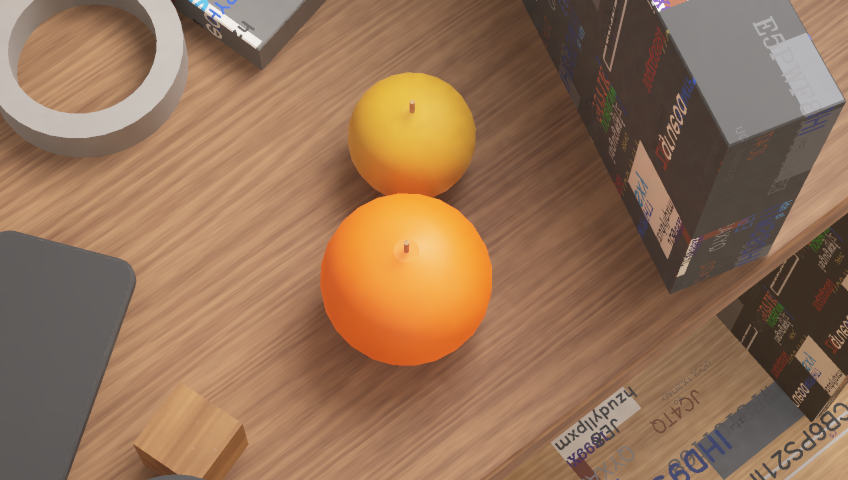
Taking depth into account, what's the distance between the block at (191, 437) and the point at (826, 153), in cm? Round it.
36
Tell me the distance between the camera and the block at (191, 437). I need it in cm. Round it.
85
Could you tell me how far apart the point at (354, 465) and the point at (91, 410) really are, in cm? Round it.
13
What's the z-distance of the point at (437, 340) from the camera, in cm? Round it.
85
